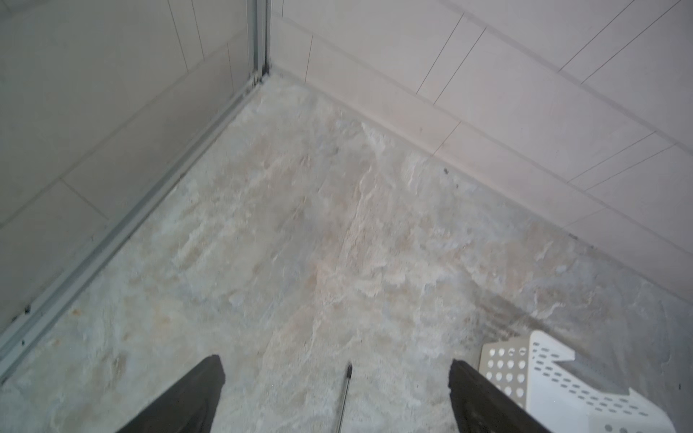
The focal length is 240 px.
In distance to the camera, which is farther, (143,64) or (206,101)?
(206,101)

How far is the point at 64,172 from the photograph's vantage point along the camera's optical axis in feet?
0.828

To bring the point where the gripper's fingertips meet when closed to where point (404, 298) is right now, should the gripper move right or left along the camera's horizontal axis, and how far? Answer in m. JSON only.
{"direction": "right", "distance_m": 0.090}

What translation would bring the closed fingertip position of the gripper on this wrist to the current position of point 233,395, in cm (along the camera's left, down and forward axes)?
(11.3, 12.3, 15.9)

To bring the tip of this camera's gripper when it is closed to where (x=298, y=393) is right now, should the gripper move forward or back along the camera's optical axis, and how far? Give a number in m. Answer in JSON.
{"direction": "forward", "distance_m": 0.174}

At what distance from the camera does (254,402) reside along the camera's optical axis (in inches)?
10.08

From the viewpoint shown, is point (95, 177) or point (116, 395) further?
point (95, 177)

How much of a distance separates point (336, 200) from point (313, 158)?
8.4 cm

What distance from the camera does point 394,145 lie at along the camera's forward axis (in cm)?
48.6

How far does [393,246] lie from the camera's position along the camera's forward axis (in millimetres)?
382

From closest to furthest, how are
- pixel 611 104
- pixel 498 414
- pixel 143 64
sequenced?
pixel 498 414
pixel 143 64
pixel 611 104

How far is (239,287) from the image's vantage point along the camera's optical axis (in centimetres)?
29.8

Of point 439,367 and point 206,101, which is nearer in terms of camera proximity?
point 439,367

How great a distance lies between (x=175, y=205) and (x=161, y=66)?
0.165 m

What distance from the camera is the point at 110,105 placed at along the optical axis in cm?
26.8

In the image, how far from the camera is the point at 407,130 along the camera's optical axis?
48.4 cm

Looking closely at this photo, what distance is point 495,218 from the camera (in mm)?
475

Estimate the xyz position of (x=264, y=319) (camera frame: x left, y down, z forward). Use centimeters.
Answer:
(9.2, 11.3, 29.0)

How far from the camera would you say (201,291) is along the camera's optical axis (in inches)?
11.23

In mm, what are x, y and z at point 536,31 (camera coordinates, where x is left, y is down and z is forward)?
(-264, -239, 328)

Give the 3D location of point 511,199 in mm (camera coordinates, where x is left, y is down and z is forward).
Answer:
(-363, -39, 514)

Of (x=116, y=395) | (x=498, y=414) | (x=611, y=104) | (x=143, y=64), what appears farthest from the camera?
(x=611, y=104)

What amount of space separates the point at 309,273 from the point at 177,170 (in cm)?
23.6

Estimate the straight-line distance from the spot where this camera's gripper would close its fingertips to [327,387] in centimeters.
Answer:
22.6

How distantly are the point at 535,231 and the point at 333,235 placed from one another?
42.5 cm

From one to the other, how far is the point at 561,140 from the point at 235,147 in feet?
1.794

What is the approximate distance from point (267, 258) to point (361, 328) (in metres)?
0.149
